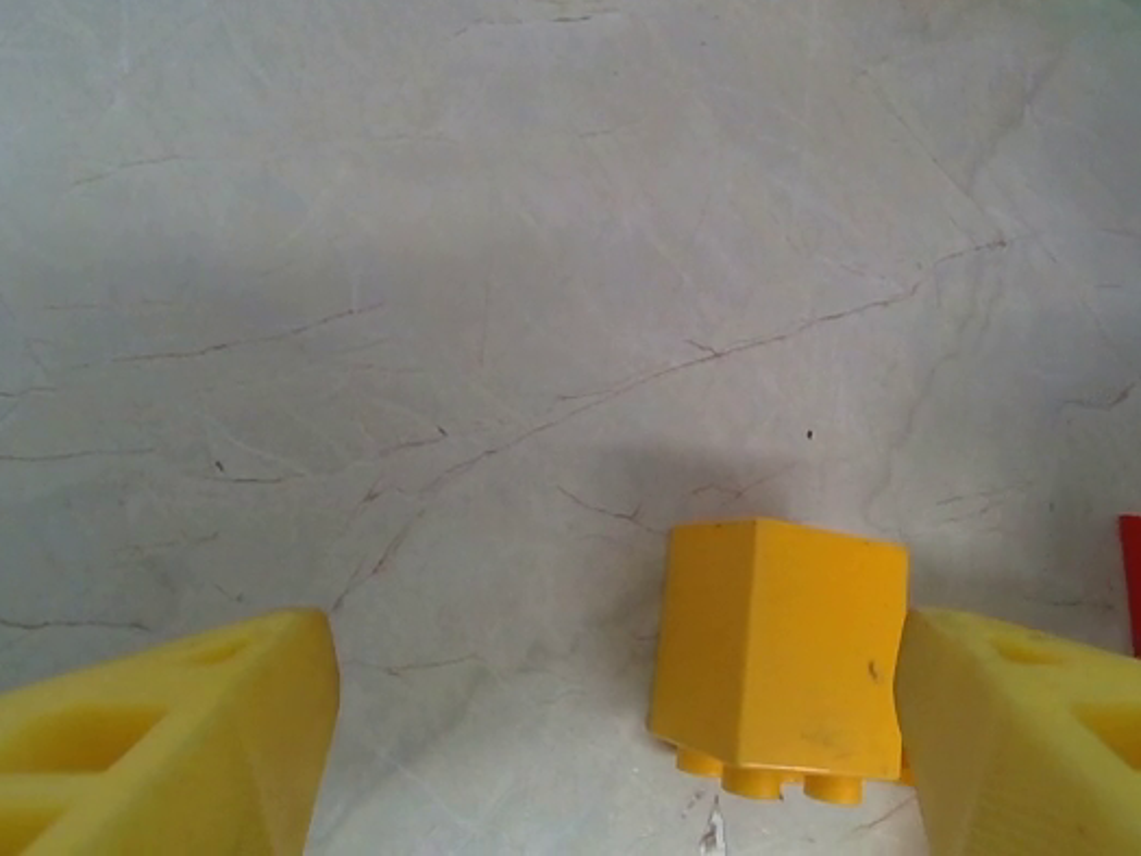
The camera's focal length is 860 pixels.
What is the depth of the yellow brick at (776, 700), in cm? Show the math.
True size ≈ 4.3 cm
Edges: (771, 799), (787, 523)
Apparent size = √((787 - 771)² + (799 - 523)²) = 276 px
Depth = focal length · true size / apparent size = 860 · 4.3 / 276 = 13.4 cm
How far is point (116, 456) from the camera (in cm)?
13.4
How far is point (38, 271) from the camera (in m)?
0.14
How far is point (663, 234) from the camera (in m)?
0.18
